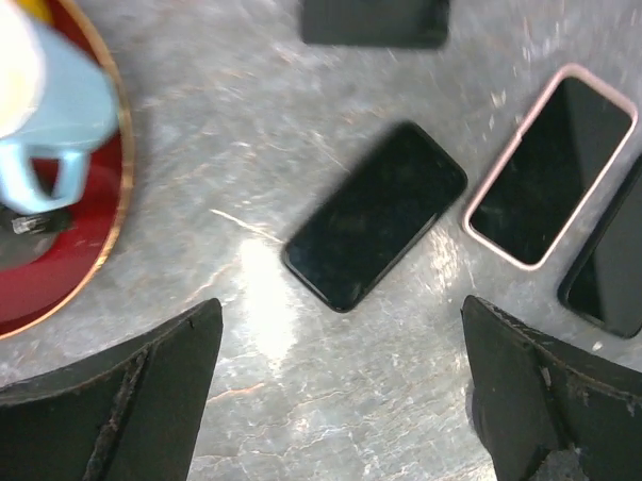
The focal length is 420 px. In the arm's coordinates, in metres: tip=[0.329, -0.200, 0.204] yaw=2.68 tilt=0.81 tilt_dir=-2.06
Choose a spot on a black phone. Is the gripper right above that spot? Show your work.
Black phone: at (384, 23)
Going straight down, the gripper lands at: (337, 264)
Error right in the image ≈ 0.037 m
Error up in the image ≈ 0.182 m
Image right, in the arm's axes = (cos(yaw), sin(yaw)) = (cos(2.68), sin(2.68)) = (-0.895, 0.445)
Image up, in the arm's axes = (-sin(yaw), cos(yaw)) = (-0.445, -0.895)
Move = error right × image right + error up × image up = 0.037 × (-0.895, 0.445) + 0.182 × (-0.445, -0.895) = (-0.114, -0.146) m
New position = tip + move = (0.329, -0.200) + (-0.114, -0.146) = (0.215, -0.346) m
Distance to move = √((-0.114)² + (-0.146)²) = 0.185 m
Lined up (within 0.02 m)? 0.185 ≥ 0.02, so no
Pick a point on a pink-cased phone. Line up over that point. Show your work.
Pink-cased phone: at (571, 69)
Going straight down, the gripper lands at: (337, 264)
Error right in the image ≈ 0.180 m
Error up in the image ≈ 0.150 m
Image right, in the arm's axes = (cos(yaw), sin(yaw)) = (cos(2.68), sin(2.68)) = (-0.895, 0.445)
Image up, in the arm's axes = (-sin(yaw), cos(yaw)) = (-0.445, -0.895)
Move = error right × image right + error up × image up = 0.180 × (-0.895, 0.445) + 0.150 × (-0.445, -0.895) = (-0.228, -0.054) m
New position = tip + move = (0.329, -0.200) + (-0.228, -0.054) = (0.101, -0.254) m
Distance to move = √((-0.228)² + (-0.054)²) = 0.234 m
Lined up already (within 0.02 m)? 0.234 ≥ 0.02, so no
